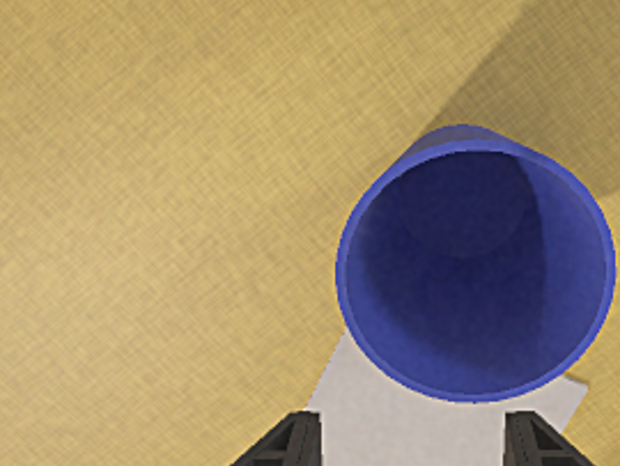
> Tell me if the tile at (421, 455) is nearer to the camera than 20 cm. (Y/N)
N
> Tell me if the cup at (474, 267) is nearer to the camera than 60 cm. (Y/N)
Y
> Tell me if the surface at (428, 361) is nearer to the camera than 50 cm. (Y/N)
Y
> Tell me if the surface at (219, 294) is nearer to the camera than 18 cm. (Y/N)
N
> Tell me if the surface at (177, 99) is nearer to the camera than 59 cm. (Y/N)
Y
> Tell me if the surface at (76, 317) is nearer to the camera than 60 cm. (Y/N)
Y
